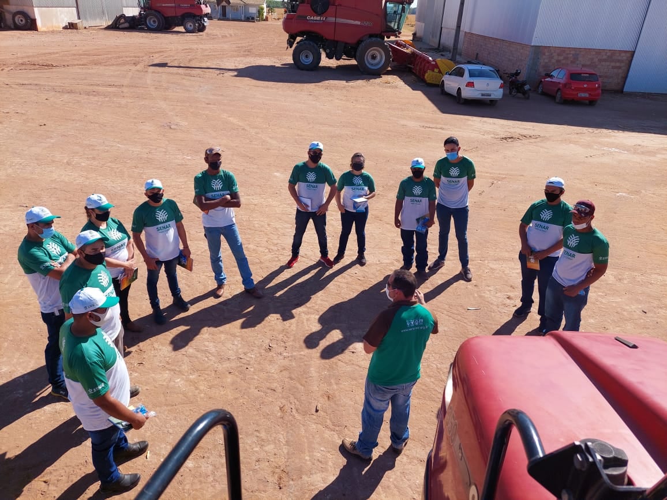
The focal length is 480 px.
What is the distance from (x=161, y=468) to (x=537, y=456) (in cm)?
126

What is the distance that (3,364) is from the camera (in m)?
5.16

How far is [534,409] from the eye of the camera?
2.41m

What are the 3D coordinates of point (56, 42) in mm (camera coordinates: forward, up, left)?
(27656, 11962, 15933)

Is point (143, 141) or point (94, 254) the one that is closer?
point (94, 254)

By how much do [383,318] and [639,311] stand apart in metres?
4.96

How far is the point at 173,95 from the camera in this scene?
58.0 feet

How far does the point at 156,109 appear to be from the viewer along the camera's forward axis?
15.9 m

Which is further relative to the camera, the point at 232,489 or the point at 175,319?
the point at 175,319

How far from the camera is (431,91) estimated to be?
69.7 ft

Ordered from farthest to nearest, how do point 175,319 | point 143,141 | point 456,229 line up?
point 143,141
point 456,229
point 175,319

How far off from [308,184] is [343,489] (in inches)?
170

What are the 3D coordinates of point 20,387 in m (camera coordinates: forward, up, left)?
(4.86, -1.40, 3.17)

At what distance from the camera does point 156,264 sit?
230 inches

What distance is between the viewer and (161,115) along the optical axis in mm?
15258

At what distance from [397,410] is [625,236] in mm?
7211

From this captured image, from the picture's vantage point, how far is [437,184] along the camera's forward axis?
23.9 ft

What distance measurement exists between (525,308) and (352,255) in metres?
2.83

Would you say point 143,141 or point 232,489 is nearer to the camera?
point 232,489

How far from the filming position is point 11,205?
29.1 feet

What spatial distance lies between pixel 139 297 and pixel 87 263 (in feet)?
8.86

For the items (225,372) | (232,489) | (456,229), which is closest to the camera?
(232,489)

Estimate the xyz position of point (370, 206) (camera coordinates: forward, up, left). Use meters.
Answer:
(9.91, 0.91, -0.77)
